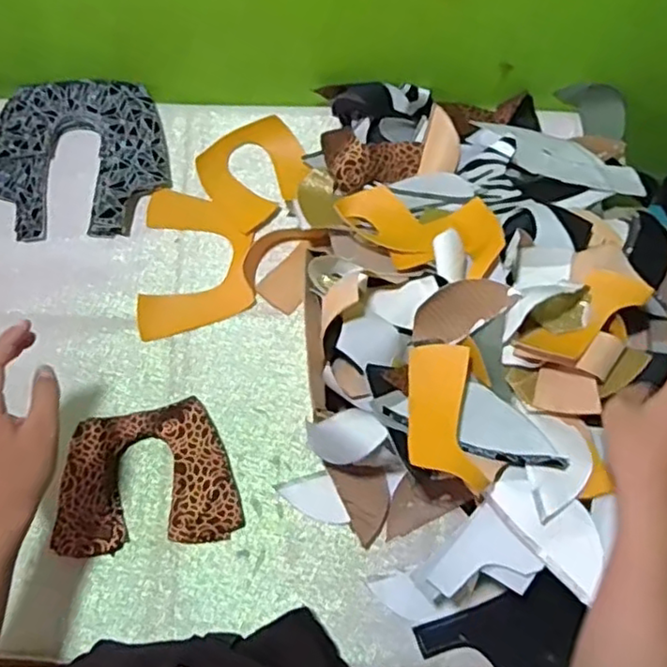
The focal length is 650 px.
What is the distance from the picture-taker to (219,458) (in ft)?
2.04

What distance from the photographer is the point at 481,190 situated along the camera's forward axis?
668 millimetres

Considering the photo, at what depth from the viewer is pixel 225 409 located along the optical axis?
0.66 metres

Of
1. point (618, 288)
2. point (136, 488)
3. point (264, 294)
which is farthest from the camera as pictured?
point (264, 294)

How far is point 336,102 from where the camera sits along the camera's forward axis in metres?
0.76

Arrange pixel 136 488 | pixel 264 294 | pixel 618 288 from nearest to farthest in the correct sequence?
pixel 618 288
pixel 136 488
pixel 264 294

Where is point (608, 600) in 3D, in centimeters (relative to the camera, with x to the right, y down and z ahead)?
(17.5, 17.1, 42.6)

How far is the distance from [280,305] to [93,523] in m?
0.28

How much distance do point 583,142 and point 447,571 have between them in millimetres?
507

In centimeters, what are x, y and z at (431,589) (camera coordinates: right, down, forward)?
(8.0, 21.0, 54.1)

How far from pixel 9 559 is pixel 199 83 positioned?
0.56 m

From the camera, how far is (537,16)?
66.1 centimetres

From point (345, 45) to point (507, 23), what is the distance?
168 mm

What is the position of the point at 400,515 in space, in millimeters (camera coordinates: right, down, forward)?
(63, 174, 627)

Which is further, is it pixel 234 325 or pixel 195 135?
pixel 195 135

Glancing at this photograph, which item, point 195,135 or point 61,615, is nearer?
point 61,615

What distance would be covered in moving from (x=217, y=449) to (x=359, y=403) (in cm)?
15.6

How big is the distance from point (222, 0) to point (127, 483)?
50.5 centimetres

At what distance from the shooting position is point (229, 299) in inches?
27.13

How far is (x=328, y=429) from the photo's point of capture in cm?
55.1

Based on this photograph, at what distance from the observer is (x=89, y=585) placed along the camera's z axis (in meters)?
0.59

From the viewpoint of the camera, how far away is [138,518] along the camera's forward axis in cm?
61.6

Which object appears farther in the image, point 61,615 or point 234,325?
point 234,325
